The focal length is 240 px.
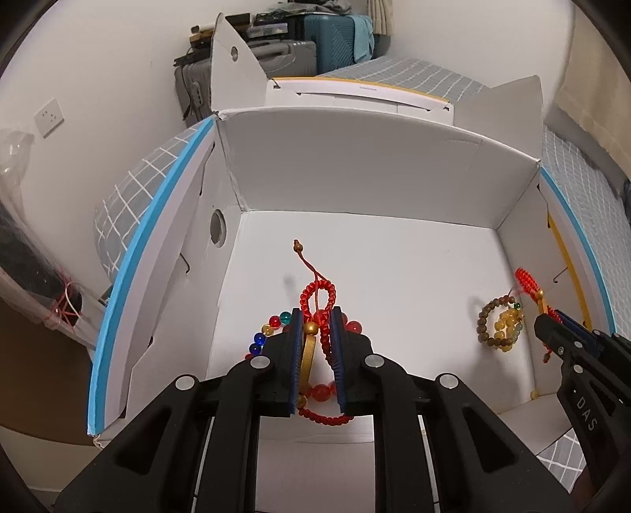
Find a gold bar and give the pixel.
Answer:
(307,362)

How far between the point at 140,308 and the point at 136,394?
45mm

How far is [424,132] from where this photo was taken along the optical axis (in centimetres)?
16.9

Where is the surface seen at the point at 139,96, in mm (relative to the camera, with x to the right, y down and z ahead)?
(-554, -517, 482)

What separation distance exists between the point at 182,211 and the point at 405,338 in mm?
195

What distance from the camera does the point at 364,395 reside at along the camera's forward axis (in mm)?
61

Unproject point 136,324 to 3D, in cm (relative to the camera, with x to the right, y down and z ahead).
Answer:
(-8.7, 3.2, 9.2)

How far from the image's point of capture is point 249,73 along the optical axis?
0.236 meters

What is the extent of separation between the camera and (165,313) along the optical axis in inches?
4.73

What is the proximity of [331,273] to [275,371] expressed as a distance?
0.508 ft

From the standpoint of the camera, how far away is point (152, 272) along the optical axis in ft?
0.348

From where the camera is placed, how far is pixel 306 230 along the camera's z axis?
9.69 inches

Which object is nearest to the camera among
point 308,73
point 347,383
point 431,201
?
point 347,383

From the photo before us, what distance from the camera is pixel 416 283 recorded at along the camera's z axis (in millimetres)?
216

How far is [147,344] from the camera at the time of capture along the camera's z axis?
3.93 inches

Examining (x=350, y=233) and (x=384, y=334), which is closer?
(x=384, y=334)

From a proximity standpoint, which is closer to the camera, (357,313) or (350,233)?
(357,313)

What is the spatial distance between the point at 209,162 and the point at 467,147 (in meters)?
0.224
